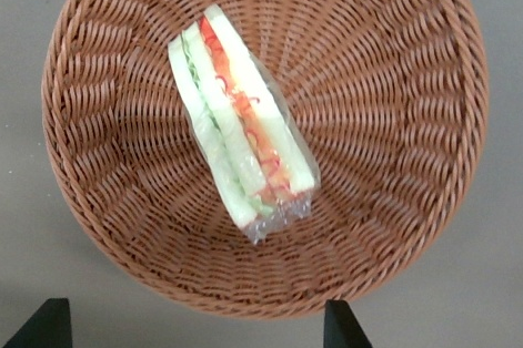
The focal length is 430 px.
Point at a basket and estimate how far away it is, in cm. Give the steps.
Pixel: (356, 16)
Edge pixels: (43, 108), (486, 108)
Size in pixels = 486 - 43 = 443 px
Actual size ≈ 28.7 cm
Distance = focal length * actual size / size in pixels = 430 * 28.7 / 443 = 27.9 cm
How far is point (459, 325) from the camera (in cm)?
38.0
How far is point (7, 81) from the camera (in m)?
0.333
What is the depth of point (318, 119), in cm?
32.0
